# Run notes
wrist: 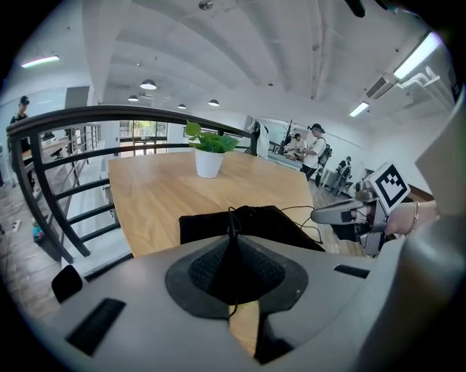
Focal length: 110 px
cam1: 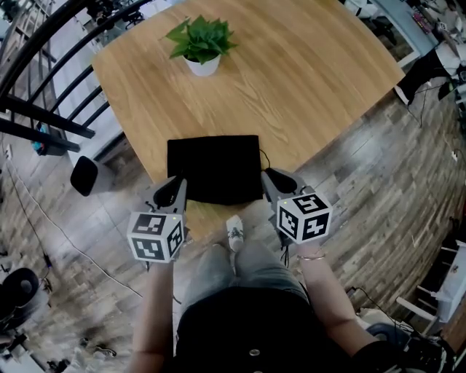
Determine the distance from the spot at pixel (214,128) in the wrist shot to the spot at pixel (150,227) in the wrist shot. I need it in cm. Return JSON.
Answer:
{"estimate_cm": 106.0}
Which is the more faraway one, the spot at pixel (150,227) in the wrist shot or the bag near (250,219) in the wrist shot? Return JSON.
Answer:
{"estimate": "bag near (250,219) in the wrist shot"}
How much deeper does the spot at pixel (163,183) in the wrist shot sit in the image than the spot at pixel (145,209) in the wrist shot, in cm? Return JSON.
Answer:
{"estimate_cm": 10.5}
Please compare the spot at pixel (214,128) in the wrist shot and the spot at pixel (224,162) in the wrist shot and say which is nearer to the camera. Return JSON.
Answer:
{"estimate": "spot at pixel (224,162) in the wrist shot"}
